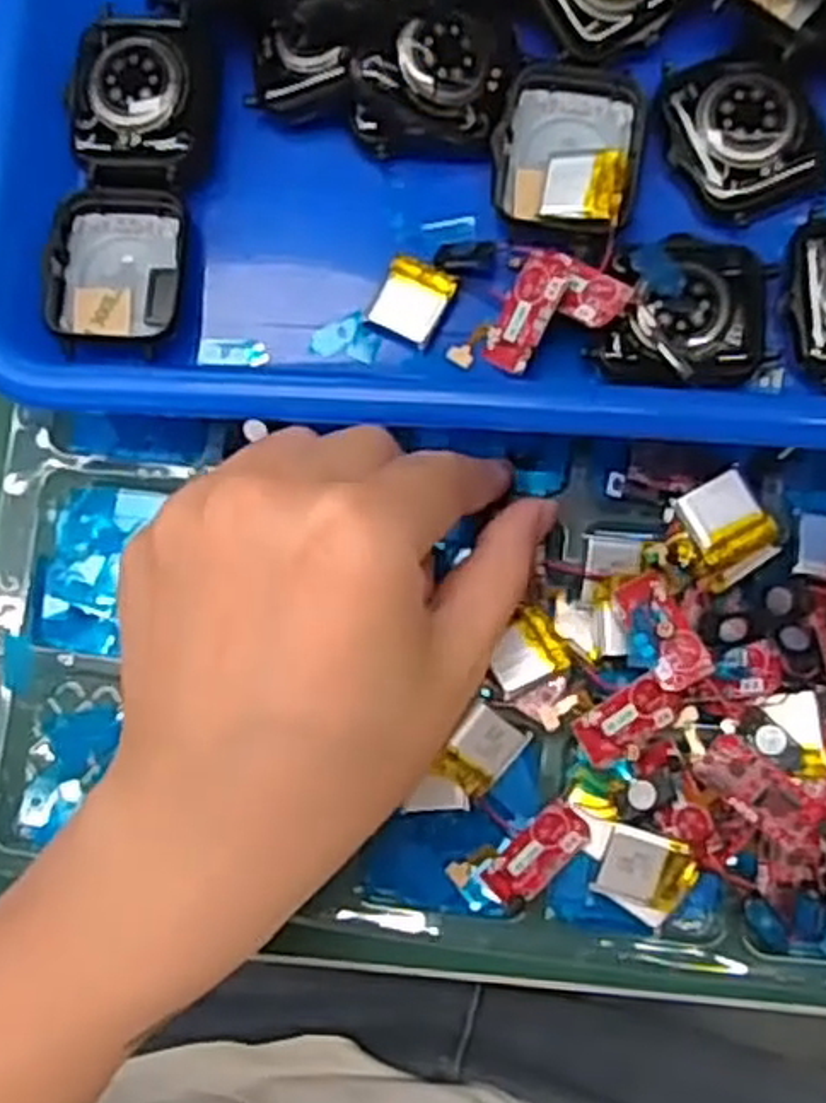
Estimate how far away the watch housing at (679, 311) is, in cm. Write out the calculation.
Opposite edges: (590, 338), (766, 337)
Actual size ≈ 4.4 cm
Size in the image = √((766 - 590)² + (338 - 337)²) = 176 px
Focal length ≈ 1080 px
Distance from the camera = focal length × actual size / size in the image = 1080 × 4.4 / 176 = 27.0 cm
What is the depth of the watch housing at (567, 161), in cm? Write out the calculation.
Opposite edges: (571, 67), (571, 232)
Actual size ≈ 4.2 cm
Size in the image = 232 - 67 = 165 px
Distance from the camera = focal length × actual size / size in the image = 1080 × 4.2 / 165 = 27.5 cm
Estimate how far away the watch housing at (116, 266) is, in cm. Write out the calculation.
Opposite edges: (117, 191), (117, 343)
Actual size ≈ 4.0 cm
Size in the image = 343 - 191 = 152 px
Distance from the camera = focal length × actual size / size in the image = 1080 × 4.0 / 152 = 28.4 cm
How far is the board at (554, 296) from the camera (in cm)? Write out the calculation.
Opposite edges: (571, 257), (512, 375)
Actual size ≈ 3.3 cm
Size in the image = √((571 - 512)² + (375 - 257)²) = 132 px
Distance from the camera = focal length × actual size / size in the image = 1080 × 3.3 / 132 = 27.0 cm
